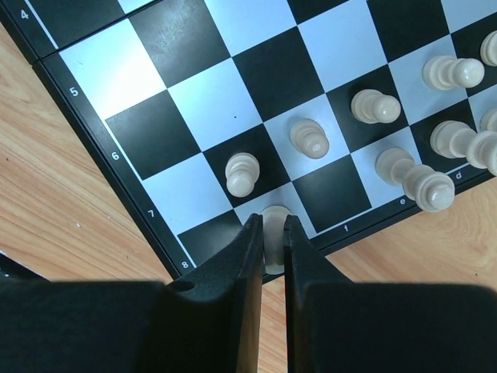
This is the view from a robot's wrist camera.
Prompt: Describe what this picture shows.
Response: A black gripper holds a white piece at the edge of a black-and-white chessboard with other white pieces on it, on a wooden surface.

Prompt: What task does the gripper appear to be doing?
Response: moving a chess piece

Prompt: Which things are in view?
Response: chessboard, white chess pieces, black gripper, wooden surface

Prompt: Side of the board at <154, 77> with respect to the end effector: left or right? Reply in plain English.
Response: Left, as far as I can tell.

